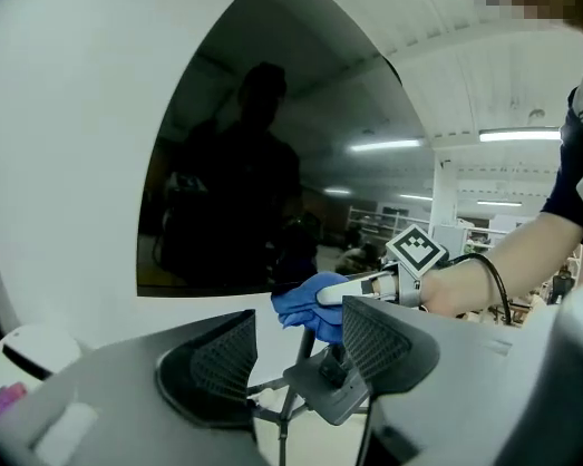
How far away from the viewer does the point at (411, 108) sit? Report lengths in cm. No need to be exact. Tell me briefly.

Close to 50 centimetres.

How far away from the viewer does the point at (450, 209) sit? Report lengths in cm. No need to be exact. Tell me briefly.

Close to 246 centimetres.

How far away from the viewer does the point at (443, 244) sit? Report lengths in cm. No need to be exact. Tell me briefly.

Close to 212 centimetres.

